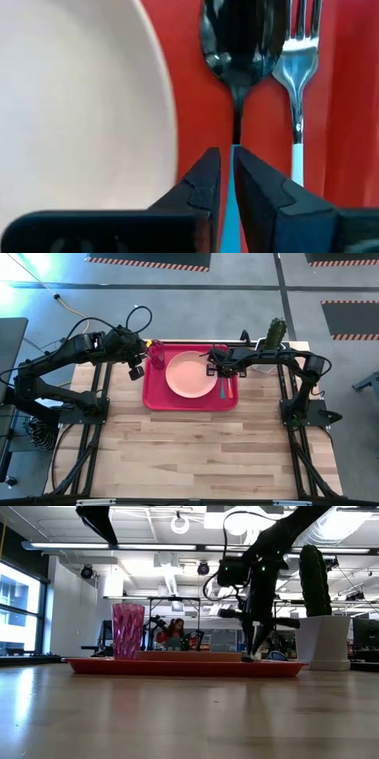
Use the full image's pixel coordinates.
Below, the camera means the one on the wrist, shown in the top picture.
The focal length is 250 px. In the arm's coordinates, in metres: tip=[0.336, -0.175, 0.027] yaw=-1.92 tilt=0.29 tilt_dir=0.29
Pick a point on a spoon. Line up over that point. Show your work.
Spoon: pixel (240, 35)
Where the gripper would land: (233, 140)
Gap right in the image ≈ 0.003 m
Gap up in the image ≈ 0.055 m
Image right, in the arm's axes = (cos(yaw), sin(yaw)) = (cos(-1.92), sin(-1.92)) = (-0.342, -0.940)
Image up, in the arm's axes = (-sin(yaw), cos(yaw)) = (0.940, -0.342)
Move = gap right * image right + gap up * image up = 0.003 * (-0.342, -0.940) + 0.055 * (0.940, -0.342) = (0.051, -0.022) m
New position = tip + move = (0.336, -0.175) + (0.051, -0.022) = (0.387, -0.197) m
Length of the move = sqrt(0.051^2 + (-0.022)^2) = 0.056 m
Lined up before the move (within 0.02 m)? 0.056 >= 0.02, so no
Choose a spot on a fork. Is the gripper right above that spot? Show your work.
Fork: pixel (303, 19)
Where the gripper would land: (233, 140)
Gap right in the image ≈ 0.034 m
Gap up in the image ≈ 0.064 m
Image right, in the arm's axes = (cos(yaw), sin(yaw)) = (cos(-1.92), sin(-1.92)) = (-0.342, -0.940)
Image up, in the arm's axes = (-sin(yaw), cos(yaw)) = (0.940, -0.342)
Move = gap right * image right + gap up * image up = 0.034 * (-0.342, -0.940) + 0.064 * (0.940, -0.342) = (0.049, -0.054) m
New position = tip + move = (0.336, -0.175) + (0.049, -0.054) = (0.385, -0.229) m
Length of the move = sqrt(0.049^2 + (-0.054)^2) = 0.073 m
Lined up (within 0.02 m)? 0.073 >= 0.02, so no
